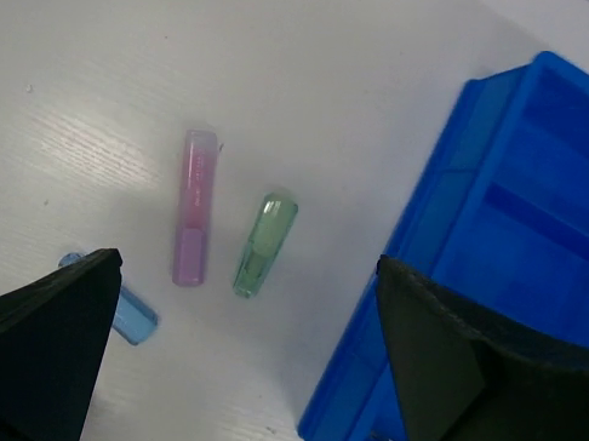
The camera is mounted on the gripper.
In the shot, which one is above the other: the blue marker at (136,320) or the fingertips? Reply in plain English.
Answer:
In the shot, the fingertips are above the blue marker at (136,320).
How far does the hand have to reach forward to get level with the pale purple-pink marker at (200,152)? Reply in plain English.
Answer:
Approx. 17.5 centimetres.
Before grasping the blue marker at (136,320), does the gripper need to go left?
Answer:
yes
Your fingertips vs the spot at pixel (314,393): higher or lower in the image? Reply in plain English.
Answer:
In the image, the fingertips appear higher than the spot at pixel (314,393).
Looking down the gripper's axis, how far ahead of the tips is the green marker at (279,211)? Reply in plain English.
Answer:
15.0 centimetres.
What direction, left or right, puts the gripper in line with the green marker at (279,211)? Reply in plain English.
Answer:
I'd say right.
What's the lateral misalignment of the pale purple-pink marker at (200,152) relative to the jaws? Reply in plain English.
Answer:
Just about 4.3 centimetres to the left.
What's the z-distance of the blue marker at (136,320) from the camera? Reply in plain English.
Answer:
34.9 centimetres.
